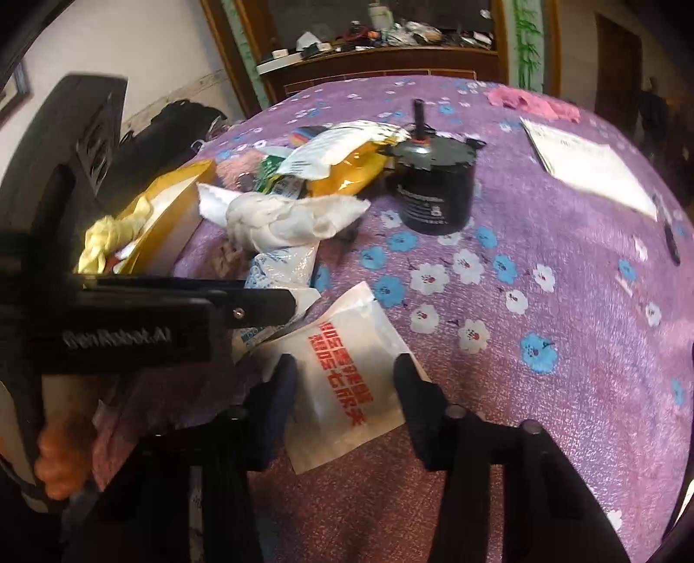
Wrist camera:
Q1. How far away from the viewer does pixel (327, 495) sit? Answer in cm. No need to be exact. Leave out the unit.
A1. 9

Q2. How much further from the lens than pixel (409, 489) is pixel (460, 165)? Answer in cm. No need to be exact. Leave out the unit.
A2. 5

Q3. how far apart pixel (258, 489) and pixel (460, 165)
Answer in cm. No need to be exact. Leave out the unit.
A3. 21

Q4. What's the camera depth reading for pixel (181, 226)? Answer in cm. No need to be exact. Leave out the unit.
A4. 23

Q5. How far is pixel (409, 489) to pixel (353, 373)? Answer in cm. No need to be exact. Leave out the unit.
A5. 6

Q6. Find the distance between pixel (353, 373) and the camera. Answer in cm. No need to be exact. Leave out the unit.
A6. 12

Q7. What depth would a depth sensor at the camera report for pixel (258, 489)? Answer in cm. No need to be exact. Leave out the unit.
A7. 10

